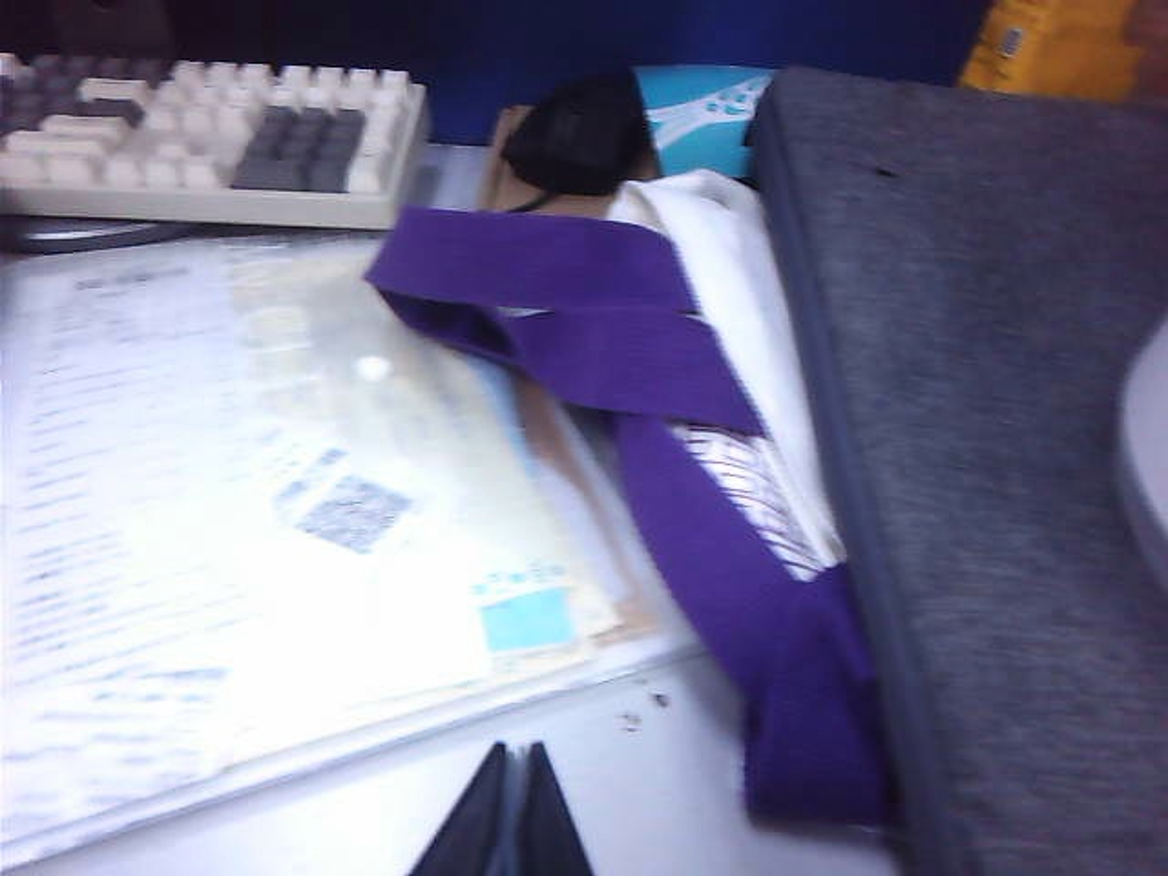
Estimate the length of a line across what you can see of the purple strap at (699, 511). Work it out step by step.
Actual span ≈ 20.8 cm
Edge pixels: (484, 214), (888, 772)
Apparent span = √((888 − 484)² + (772 − 214)²) = 689 px
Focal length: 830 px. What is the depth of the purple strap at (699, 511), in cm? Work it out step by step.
Distance from the camera = focal length × actual span ÷ apparent span = 830 × 20.8 ÷ 689 = 25.1 cm
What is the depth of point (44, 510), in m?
0.269
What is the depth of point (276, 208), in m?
0.421
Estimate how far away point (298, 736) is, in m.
0.215
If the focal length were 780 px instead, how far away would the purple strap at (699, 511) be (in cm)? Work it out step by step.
Distance from the camera = focal length × actual span ÷ apparent span = 780 × 20.8 ÷ 689 = 23.5 cm
